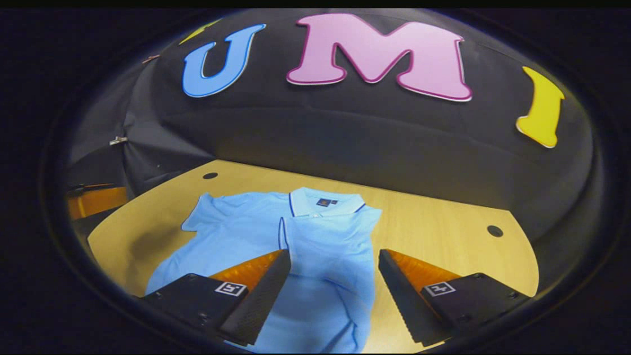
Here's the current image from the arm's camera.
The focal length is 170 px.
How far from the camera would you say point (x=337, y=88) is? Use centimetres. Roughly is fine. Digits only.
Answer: 32
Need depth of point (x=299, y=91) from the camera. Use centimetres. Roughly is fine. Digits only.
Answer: 35
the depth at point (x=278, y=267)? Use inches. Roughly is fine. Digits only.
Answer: 4
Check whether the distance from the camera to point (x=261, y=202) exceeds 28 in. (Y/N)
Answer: N.
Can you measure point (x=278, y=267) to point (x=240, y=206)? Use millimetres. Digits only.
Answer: 316
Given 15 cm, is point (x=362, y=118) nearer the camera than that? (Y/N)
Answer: N.
